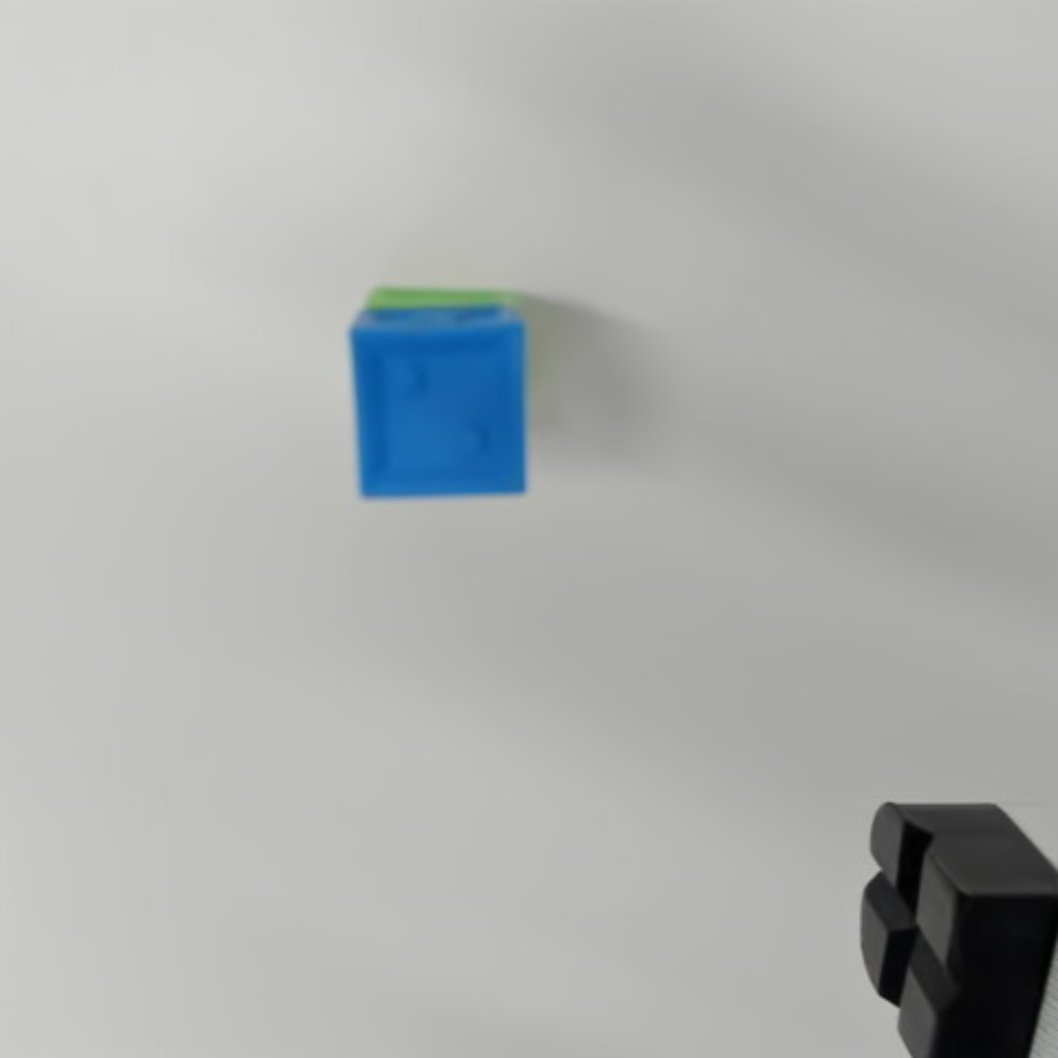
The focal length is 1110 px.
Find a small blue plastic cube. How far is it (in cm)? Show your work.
Pixel: (439, 373)
Edges: (358, 403), (523, 398)
Size in pixels = sqrt((523 - 358)^2 + (403 - 398)^2) = 165 px
Physical size ≈ 5.1 cm
Depth = focal length * physical size / size in pixels = 1110 * 5.1 / 165 = 34.3 cm
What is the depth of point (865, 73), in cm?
41.7
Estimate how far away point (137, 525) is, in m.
0.467
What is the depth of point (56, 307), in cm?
44.3
